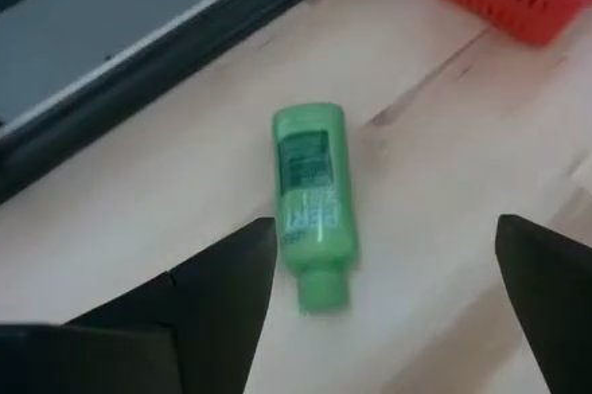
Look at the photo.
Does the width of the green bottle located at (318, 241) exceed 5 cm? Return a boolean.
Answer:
false
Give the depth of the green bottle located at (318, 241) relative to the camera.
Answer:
Approximately 193 mm.
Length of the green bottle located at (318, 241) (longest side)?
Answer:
Around 98 mm, longest side.
